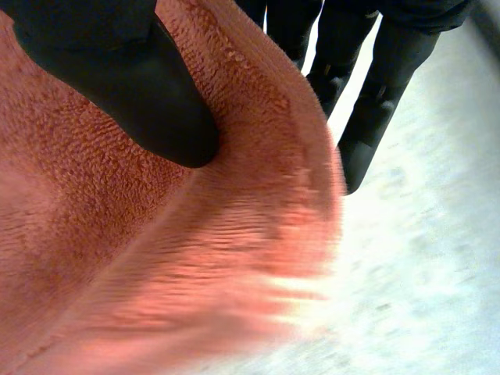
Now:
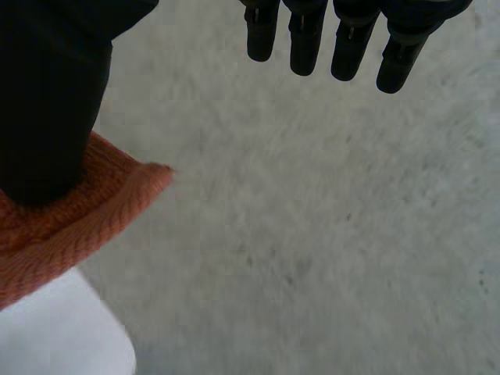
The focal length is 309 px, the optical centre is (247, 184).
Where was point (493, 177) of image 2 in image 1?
out of view
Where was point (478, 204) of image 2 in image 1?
out of view
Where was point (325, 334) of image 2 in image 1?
out of view
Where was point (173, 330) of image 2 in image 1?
out of view
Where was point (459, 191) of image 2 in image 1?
out of view
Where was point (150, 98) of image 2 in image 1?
out of view
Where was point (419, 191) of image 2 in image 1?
out of view
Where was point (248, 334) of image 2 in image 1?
out of view
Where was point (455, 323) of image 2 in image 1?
out of view
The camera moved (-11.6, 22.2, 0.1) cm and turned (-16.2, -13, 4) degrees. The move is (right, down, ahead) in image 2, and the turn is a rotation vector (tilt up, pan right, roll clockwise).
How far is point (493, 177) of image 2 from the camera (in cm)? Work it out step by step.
Match in image 1: out of view, so can't triangulate
Depth ≈ 56.3 cm
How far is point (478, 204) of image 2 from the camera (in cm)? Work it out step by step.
Match in image 1: out of view, so can't triangulate
Depth ≈ 55.6 cm
